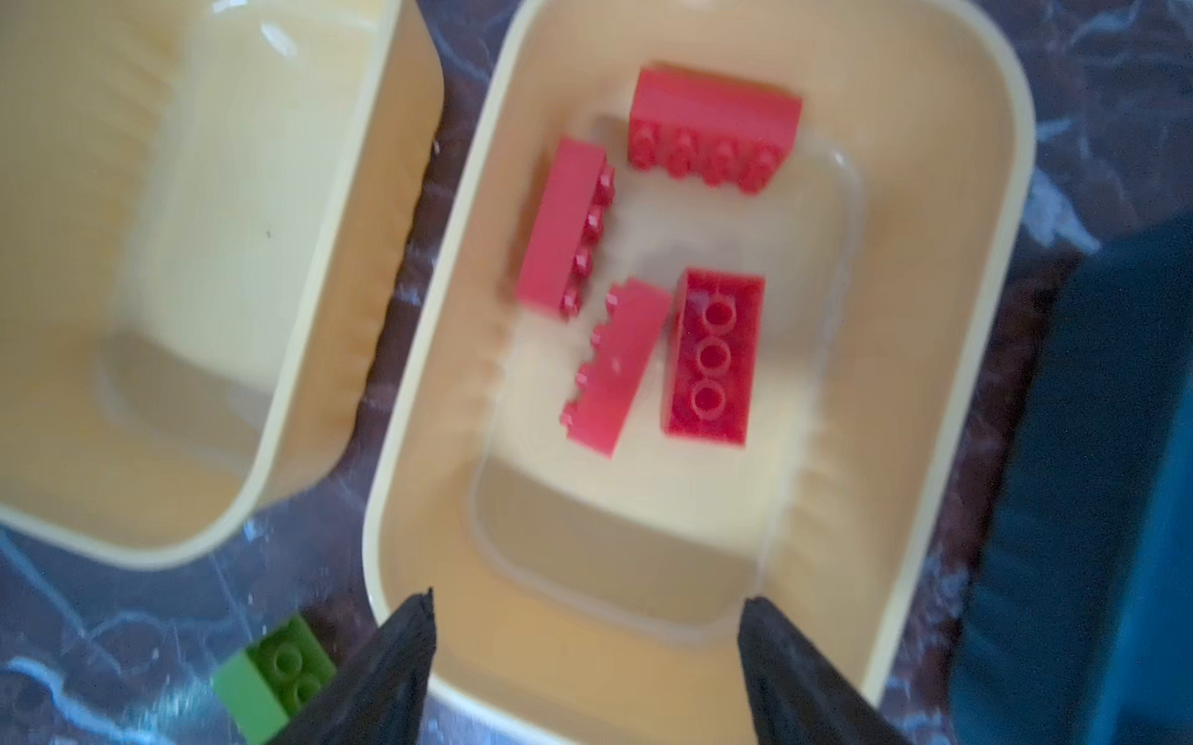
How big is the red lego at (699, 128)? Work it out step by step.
Physical size: about 6.2 cm
Edge pixels: (630, 113), (791, 148)
Apparent size = sqrt((791 - 630)^2 + (148 - 113)^2) = 165 px
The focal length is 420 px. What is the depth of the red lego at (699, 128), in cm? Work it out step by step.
Depth = focal length * physical size / apparent size = 420 * 6.2 / 165 = 15.8 cm
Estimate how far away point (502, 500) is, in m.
0.194
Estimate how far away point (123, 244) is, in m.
0.209
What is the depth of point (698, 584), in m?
0.186
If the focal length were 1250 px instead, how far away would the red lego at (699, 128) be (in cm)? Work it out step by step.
Depth = focal length * physical size / apparent size = 1250 * 6.2 / 165 = 47.0 cm
